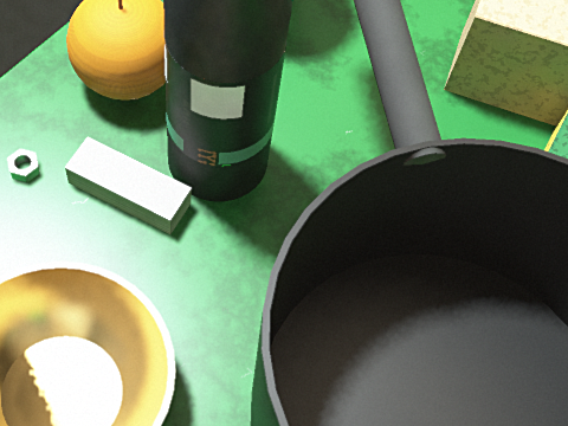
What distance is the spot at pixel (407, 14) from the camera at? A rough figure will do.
~609 mm

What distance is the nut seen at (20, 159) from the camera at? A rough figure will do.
~523 mm

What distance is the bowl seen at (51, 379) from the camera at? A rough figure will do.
~463 mm

